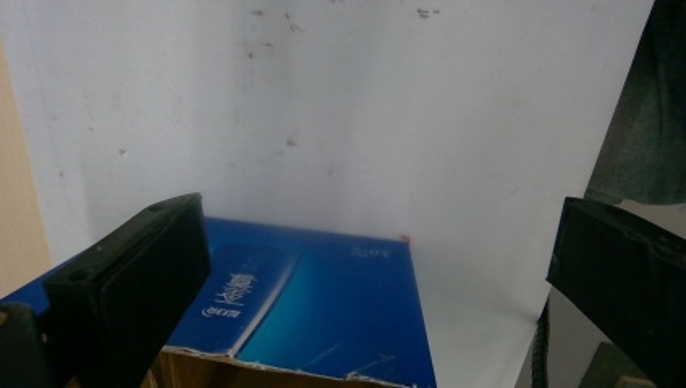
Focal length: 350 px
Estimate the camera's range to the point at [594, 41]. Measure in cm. ~26.3 centimeters
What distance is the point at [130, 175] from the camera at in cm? ~32.2 centimeters
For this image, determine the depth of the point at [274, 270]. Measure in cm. ~26.3 centimeters
